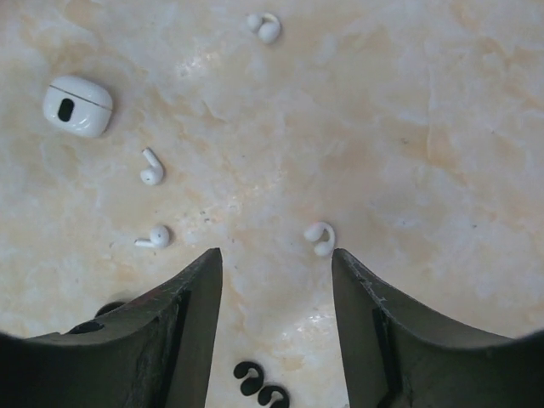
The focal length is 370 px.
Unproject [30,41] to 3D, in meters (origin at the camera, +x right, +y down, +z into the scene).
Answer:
(-0.212, -0.143, 0.329)

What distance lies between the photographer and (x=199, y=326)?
104mm

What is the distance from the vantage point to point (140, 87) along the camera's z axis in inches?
12.46

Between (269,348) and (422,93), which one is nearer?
(422,93)

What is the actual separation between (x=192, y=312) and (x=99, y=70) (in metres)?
0.30

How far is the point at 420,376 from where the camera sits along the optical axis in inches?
2.25

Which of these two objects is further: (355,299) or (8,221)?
(8,221)

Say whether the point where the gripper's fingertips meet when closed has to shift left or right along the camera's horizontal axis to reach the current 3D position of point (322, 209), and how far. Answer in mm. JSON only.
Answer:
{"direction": "right", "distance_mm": 39}

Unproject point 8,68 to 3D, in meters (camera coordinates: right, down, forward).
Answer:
(-0.232, -0.120, 0.332)

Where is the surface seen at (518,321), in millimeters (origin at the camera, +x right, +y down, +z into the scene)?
(196, 94, 281)

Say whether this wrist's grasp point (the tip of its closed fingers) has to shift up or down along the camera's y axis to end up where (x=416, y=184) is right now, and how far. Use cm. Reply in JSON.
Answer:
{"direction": "up", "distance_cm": 3.7}

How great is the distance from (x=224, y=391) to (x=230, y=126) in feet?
0.74

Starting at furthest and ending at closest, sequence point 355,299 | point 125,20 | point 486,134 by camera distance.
point 125,20
point 486,134
point 355,299

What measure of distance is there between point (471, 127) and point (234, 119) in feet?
0.62

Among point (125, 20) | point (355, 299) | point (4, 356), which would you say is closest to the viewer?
point (4, 356)

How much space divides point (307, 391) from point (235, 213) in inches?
6.30

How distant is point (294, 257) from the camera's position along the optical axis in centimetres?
30.3

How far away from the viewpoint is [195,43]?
31.0cm

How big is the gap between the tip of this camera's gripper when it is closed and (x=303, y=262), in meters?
0.16

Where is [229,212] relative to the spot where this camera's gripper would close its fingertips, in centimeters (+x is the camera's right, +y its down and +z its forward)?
(-3.7, -1.4, 16.0)

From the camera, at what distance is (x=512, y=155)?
0.28 m

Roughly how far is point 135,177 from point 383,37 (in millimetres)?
235

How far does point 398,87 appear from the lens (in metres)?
0.29

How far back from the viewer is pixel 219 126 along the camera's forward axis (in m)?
0.31

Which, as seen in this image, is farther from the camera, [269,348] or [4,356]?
[269,348]

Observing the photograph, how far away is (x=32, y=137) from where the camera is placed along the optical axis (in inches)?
13.01

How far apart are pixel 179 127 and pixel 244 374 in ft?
0.70
